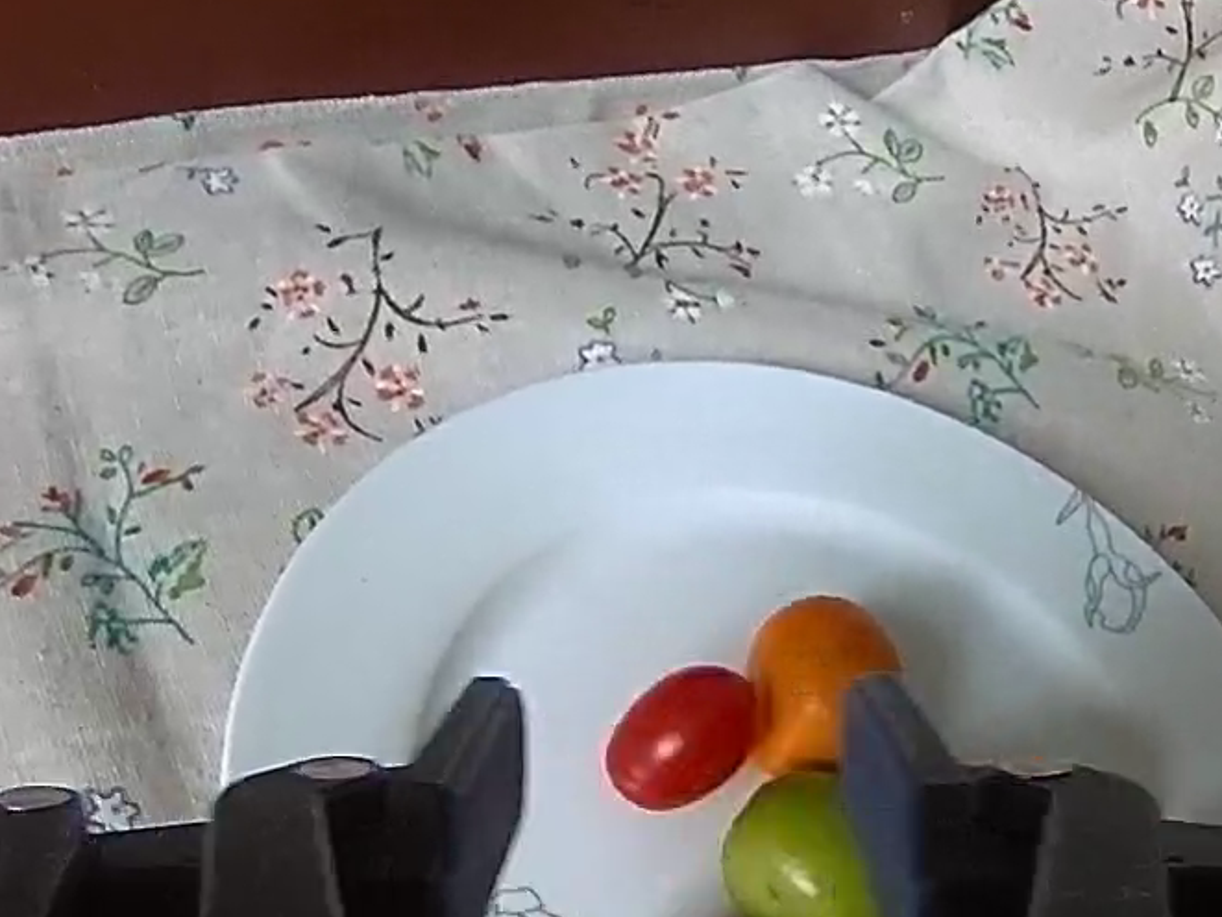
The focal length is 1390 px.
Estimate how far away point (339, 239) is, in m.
0.29
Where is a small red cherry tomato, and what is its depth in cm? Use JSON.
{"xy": [683, 738], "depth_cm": 22.2}
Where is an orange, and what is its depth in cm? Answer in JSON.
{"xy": [805, 655], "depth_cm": 22.6}
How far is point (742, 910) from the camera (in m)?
0.21
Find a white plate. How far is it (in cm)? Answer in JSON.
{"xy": [579, 538], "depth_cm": 26.2}
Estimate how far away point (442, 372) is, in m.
0.29
